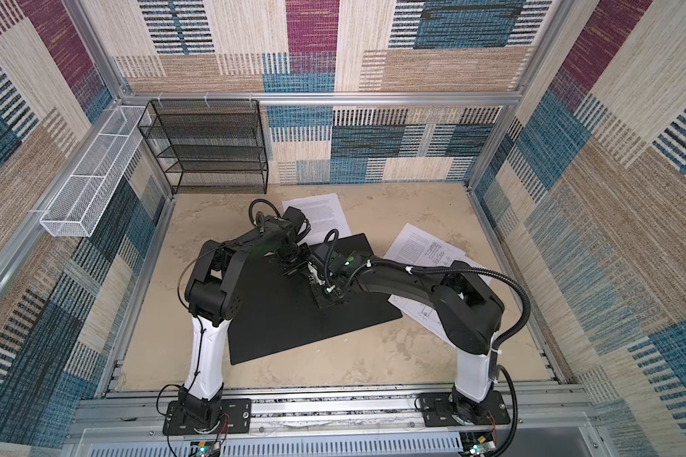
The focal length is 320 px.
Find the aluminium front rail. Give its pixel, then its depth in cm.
(538, 413), 75.2 cm
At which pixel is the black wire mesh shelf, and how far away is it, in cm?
(201, 146), 112.6 cm
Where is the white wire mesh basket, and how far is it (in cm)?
(80, 207), 72.0 cm
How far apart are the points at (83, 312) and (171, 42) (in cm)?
73.9
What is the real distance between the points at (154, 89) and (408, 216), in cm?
93.1
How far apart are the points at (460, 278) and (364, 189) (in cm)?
70.4
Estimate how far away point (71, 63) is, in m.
0.772
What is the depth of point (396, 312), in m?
0.911
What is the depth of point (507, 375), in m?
0.743
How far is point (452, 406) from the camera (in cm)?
74.2
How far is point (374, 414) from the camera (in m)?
0.762
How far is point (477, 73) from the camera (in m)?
0.933
